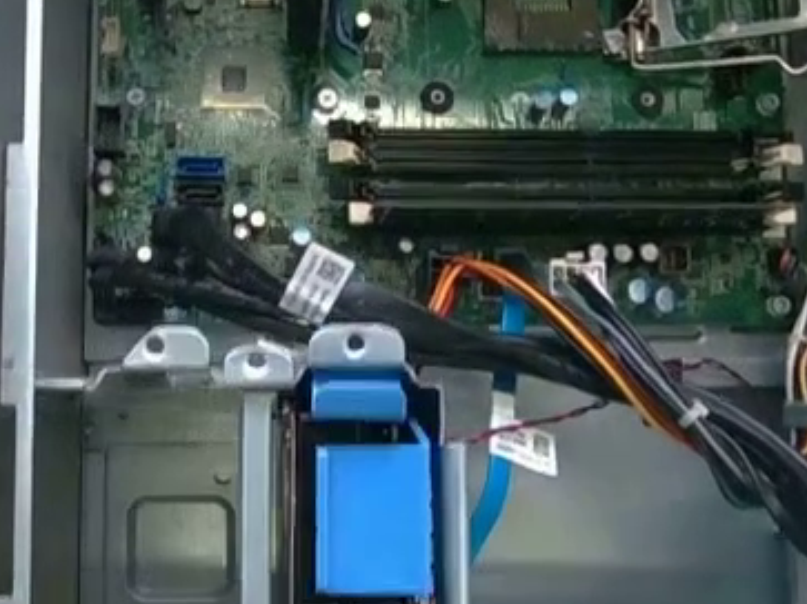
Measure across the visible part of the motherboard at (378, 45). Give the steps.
True size ≈ 23.5 cm
Endpoints: (94, 45), (770, 45)
Size in the image = 770 - 94 = 676 px
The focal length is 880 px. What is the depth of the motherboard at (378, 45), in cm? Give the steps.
Depth = focal length * true size / size in the image = 880 * 23.5 / 676 = 30.6 cm
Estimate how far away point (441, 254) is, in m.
0.286
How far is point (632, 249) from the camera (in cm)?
30.5
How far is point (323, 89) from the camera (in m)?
0.310
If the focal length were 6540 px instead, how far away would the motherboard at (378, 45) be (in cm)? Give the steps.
Depth = focal length * true size / size in the image = 6540 * 23.5 / 676 = 227.4 cm
